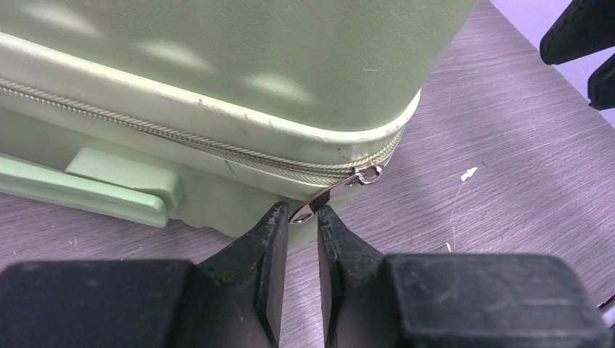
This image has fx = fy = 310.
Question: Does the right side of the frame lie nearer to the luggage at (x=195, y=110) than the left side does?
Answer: no

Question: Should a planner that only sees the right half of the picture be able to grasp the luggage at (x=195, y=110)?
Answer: no

